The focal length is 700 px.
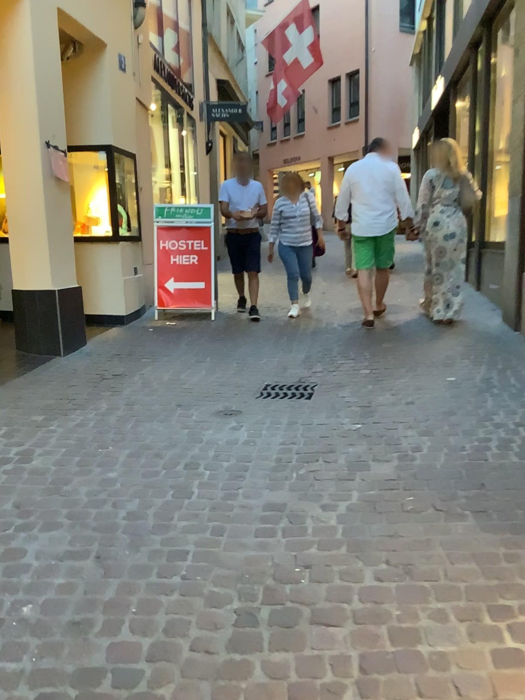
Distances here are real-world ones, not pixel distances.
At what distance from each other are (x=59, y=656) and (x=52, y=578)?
445 millimetres

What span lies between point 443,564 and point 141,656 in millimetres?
1050

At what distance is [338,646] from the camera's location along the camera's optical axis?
1956 mm

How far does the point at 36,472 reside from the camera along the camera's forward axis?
129 inches

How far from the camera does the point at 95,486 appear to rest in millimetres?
3131

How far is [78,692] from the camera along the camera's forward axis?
1815 mm

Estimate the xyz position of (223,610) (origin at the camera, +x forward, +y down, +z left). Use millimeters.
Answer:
(2173, 821, 123)

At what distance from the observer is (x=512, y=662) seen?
1.83m

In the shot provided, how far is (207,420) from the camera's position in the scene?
408 centimetres

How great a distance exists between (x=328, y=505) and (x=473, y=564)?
71 centimetres

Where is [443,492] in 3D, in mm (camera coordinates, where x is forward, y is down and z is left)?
(2932, 606, -770)

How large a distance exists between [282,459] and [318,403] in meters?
0.97

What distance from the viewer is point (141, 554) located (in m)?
2.53

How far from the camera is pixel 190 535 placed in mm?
2680

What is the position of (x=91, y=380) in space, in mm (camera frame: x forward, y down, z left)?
(4962, 220, 1208)

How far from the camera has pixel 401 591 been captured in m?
2.21
